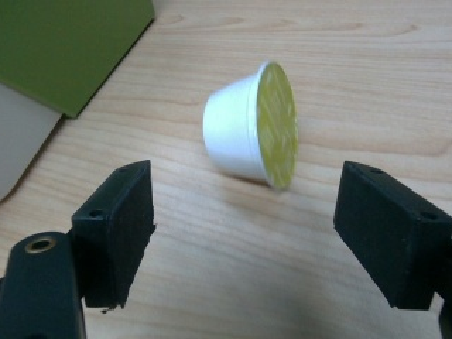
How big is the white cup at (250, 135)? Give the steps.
Actual size ≈ 4.1 cm
Edge pixels: (250, 76), (250, 178)
Size in the image = 178 - 76 = 102 px
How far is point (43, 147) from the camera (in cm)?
18.2
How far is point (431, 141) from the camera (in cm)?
14.6
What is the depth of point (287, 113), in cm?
14.2
